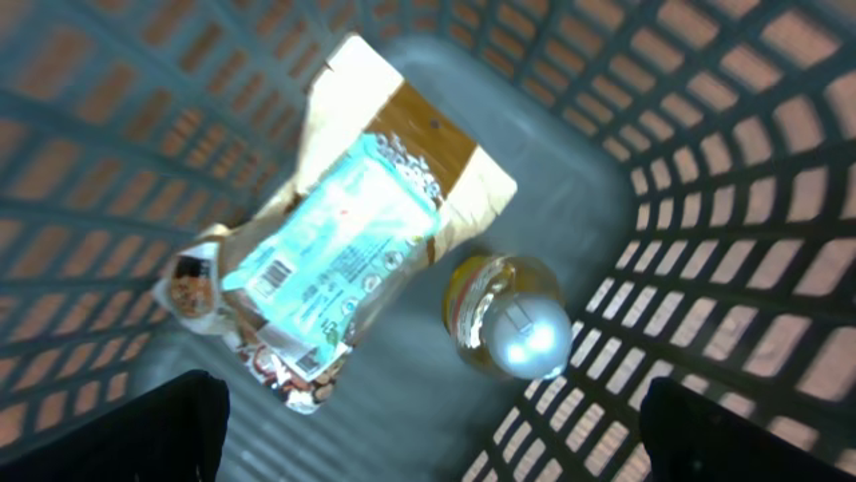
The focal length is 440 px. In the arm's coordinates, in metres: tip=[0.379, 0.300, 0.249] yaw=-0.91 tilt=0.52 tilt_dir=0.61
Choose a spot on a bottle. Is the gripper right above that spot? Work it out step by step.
Bottle: at (506, 322)
Going straight down, the gripper lands at: (419, 307)
Offset right in the picture ≈ 0.030 m
Offset up in the picture ≈ 0.009 m, ignoring height (the point only appears below the landing spot because of the viewpoint)
Picture right, in the arm's axes = (cos(yaw), sin(yaw)) = (cos(-0.91), sin(-0.91)) = (0.614, -0.790)
Picture up, in the arm's axes = (-sin(yaw), cos(yaw)) = (0.790, 0.614)
Move = offset right · picture right + offset up · picture up = 0.030 · (0.614, -0.790) + 0.009 · (0.790, 0.614) = (0.026, -0.018) m
Target = tip + move = (0.379, 0.300) + (0.026, -0.018) = (0.405, 0.282) m
Length of the move = √(0.026² + (-0.018)²) = 0.032 m
Lined up (within 0.02 m)? 0.032 ≥ 0.02, so no
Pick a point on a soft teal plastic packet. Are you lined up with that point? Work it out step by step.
Soft teal plastic packet: at (349, 238)
Going straight down, the gripper lands at: (419, 307)
Offset right in the picture ≈ -0.043 m
Offset up in the picture ≈ 0.045 m
Picture right, in the arm's axes = (cos(yaw), sin(yaw)) = (cos(-0.91), sin(-0.91)) = (0.614, -0.790)
Picture up, in the arm's axes = (-sin(yaw), cos(yaw)) = (0.790, 0.614)
Move = offset right · picture right + offset up · picture up = -0.043 · (0.614, -0.790) + 0.045 · (0.790, 0.614) = (0.009, 0.062) m
Target = tip + move = (0.379, 0.300) + (0.009, 0.062) = (0.388, 0.362) m
Length of the move = √(0.009² + 0.062²) = 0.063 m
Lined up (within 0.02 m)? 0.063 ≥ 0.02, so no
